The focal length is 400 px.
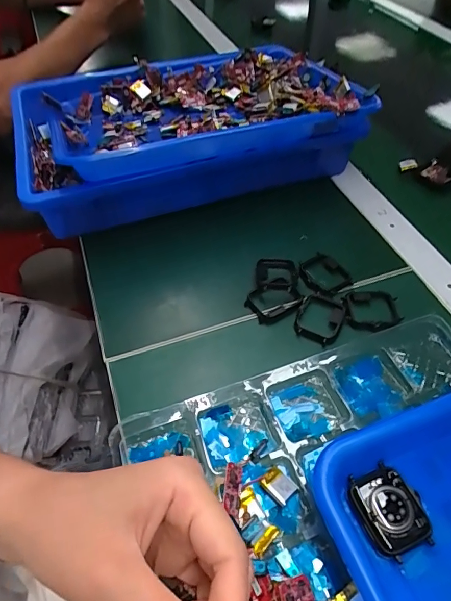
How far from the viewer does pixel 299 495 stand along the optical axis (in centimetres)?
25.7

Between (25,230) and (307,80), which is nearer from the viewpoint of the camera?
(307,80)

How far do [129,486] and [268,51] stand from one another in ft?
1.816

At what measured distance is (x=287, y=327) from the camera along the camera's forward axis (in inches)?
13.55

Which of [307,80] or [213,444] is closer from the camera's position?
[213,444]

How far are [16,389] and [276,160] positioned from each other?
2.012 ft

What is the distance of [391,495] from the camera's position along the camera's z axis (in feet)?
0.766

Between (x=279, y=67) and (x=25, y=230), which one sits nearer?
(x=279, y=67)

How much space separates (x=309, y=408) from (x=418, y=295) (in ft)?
0.540

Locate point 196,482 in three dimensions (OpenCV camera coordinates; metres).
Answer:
(-0.013, 0.081, 0.181)

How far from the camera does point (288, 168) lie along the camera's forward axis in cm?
43.2

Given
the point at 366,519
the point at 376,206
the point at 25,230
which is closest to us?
the point at 366,519

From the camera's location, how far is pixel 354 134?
0.419 m

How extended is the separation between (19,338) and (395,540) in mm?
734

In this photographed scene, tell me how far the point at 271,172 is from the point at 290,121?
0.064 metres

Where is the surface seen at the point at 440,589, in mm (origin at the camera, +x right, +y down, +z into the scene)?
(114, 154, 216)

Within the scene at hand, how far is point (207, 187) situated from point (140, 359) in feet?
0.619

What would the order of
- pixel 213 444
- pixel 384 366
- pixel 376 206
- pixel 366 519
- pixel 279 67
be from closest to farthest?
pixel 366 519 → pixel 213 444 → pixel 384 366 → pixel 376 206 → pixel 279 67

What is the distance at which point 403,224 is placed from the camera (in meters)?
0.428

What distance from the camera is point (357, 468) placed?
24.4 centimetres

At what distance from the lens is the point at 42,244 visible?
3.414 feet

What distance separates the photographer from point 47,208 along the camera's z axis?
14.80 inches

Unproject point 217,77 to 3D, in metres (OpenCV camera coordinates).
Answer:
(-0.010, -0.275, 0.499)
